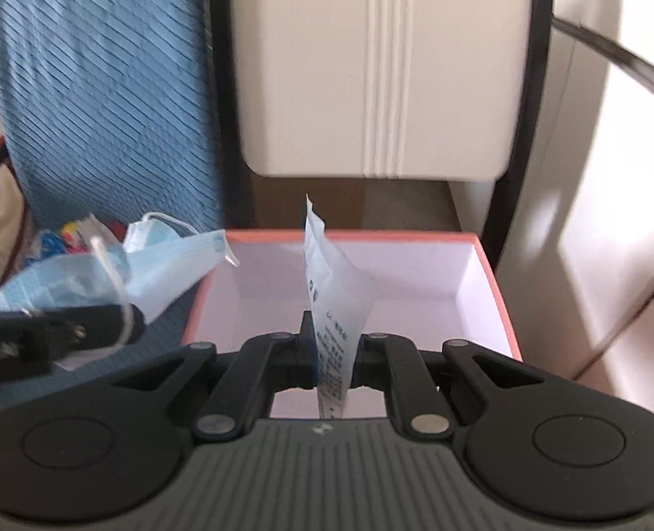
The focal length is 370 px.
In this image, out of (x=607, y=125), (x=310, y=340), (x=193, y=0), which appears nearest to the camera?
(x=310, y=340)

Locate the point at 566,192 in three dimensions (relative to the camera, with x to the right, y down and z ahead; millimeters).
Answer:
(344, -98, 434)

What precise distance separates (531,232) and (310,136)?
429mm

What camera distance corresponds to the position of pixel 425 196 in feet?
4.19

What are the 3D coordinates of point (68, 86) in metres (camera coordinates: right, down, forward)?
(-0.303, -0.201, 0.306)

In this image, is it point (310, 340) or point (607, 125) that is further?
point (607, 125)

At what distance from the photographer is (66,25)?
255 mm

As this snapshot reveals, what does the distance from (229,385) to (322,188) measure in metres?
0.85

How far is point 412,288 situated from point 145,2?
0.45 m

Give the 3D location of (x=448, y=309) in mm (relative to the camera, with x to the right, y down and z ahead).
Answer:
(156, 58, 451)

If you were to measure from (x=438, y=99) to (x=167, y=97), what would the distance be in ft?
0.87

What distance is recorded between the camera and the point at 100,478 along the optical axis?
1.61 inches

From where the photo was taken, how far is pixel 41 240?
0.42 meters

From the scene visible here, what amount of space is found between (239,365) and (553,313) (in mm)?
528

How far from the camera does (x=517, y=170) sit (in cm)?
35.7

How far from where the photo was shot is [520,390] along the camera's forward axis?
0.209 feet

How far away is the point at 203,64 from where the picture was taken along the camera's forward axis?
11.50 inches

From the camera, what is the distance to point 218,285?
385mm

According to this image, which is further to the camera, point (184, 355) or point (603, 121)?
point (603, 121)

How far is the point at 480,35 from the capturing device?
24.4cm

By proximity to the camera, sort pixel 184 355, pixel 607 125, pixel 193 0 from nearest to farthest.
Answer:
1. pixel 184 355
2. pixel 193 0
3. pixel 607 125

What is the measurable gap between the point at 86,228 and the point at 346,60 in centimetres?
42.4
